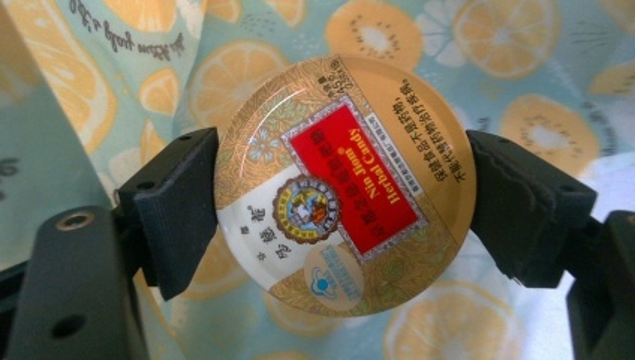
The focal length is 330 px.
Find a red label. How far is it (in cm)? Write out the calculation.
Location: (334, 147)
Opposite edges: (318, 123), (390, 237)
Size in the image = sqrt((390 - 318)^2 + (237 - 123)^2) = 135 px
Real size ≈ 3.3 cm
Depth = focal length * real size / size in the image = 330 * 3.3 / 135 = 8.1 cm
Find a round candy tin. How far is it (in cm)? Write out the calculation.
Location: (345, 182)
Opposite edges: (253, 277), (437, 93)
Size in the image = sqrt((437 - 253)^2 + (277 - 93)^2) = 260 px
Real size ≈ 6.4 cm
Depth = focal length * real size / size in the image = 330 * 6.4 / 260 = 8.1 cm
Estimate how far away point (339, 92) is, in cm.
7.9
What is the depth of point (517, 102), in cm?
15.5
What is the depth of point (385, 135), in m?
0.08
